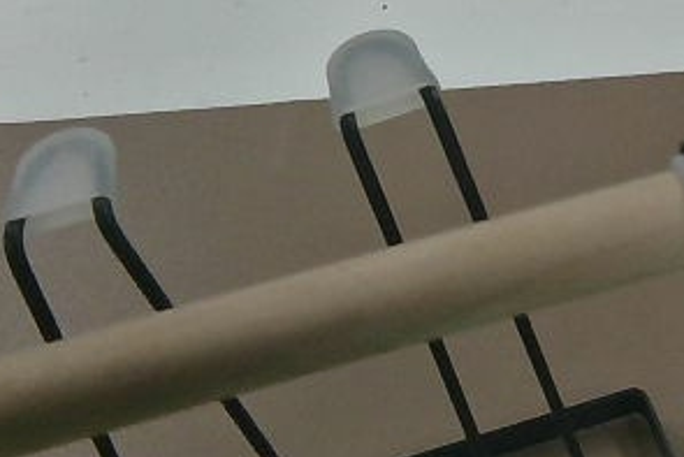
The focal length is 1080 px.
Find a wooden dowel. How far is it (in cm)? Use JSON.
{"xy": [31, 400], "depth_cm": 14.5}
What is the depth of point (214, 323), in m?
0.147
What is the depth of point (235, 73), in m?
0.613
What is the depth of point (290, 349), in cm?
14.8
